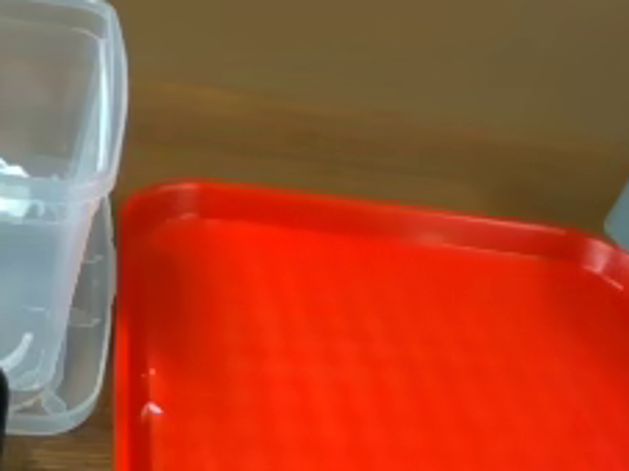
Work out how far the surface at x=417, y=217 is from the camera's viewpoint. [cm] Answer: Looks like 50.5 cm.
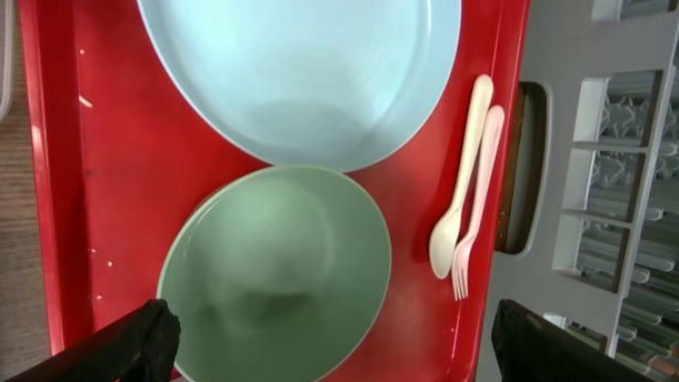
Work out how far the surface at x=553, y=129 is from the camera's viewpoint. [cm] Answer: Looks like 28.1 cm.
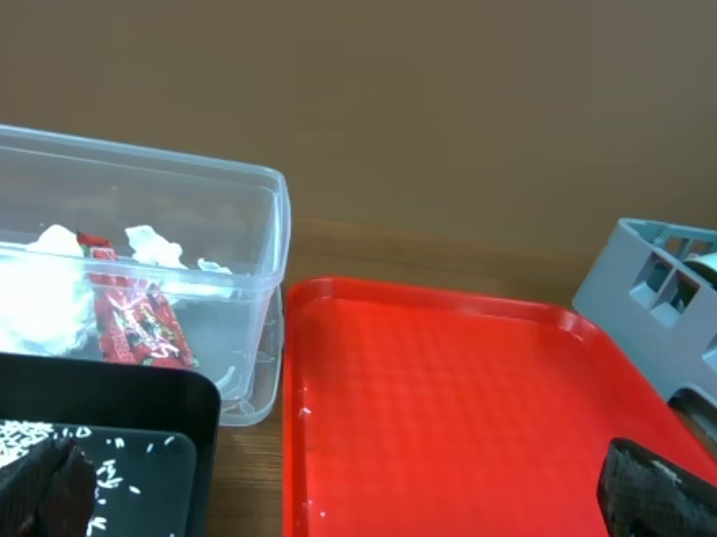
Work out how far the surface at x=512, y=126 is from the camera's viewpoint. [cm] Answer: Looks like 60.5 cm.
